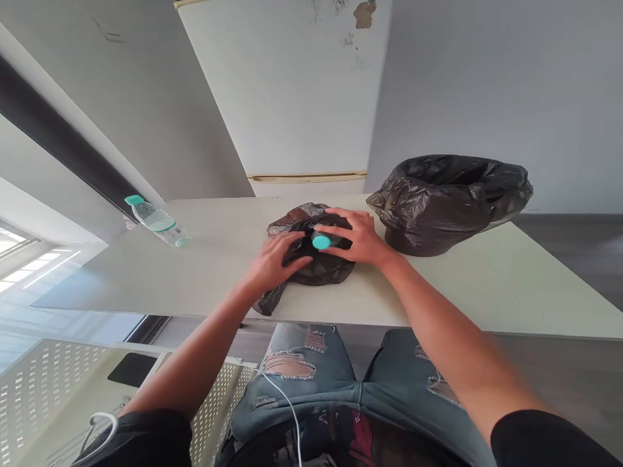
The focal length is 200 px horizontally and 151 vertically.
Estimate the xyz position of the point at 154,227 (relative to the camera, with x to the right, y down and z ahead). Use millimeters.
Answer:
(-436, -24, 549)

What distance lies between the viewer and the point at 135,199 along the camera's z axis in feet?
1.531

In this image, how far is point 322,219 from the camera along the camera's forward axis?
46.7 cm

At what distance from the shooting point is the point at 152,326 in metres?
1.081

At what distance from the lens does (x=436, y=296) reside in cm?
33.9

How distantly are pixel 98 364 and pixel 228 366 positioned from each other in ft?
1.172

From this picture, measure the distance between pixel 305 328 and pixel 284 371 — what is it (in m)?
0.122

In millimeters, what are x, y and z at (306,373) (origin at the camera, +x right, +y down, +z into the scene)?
(-10, 394, 424)

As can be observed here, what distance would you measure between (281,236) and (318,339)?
383 mm

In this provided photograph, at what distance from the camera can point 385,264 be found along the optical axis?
36.6 centimetres

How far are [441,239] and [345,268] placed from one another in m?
0.189

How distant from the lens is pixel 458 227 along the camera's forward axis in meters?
0.332

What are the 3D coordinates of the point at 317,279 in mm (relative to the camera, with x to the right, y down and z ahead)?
(13, 129, 420)

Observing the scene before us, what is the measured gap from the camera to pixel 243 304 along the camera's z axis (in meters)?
0.335

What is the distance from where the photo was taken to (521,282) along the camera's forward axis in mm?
426

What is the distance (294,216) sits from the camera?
1.913 feet

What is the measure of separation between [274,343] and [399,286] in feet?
1.294

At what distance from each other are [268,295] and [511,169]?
1.740 ft
